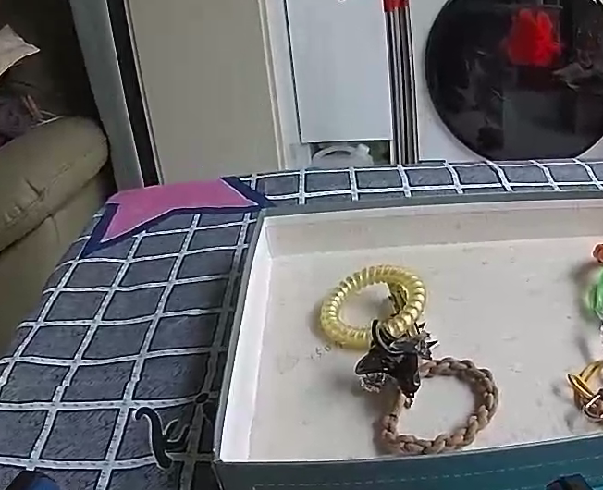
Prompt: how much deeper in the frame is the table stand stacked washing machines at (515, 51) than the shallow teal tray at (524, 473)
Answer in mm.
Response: 1013mm.

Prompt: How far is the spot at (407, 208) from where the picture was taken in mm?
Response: 367mm.

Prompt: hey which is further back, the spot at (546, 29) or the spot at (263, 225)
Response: The spot at (546, 29).

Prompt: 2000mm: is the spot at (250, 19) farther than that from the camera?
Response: No.

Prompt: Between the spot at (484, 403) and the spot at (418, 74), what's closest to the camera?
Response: The spot at (484, 403).

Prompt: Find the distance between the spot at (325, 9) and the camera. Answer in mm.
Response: 1254mm.

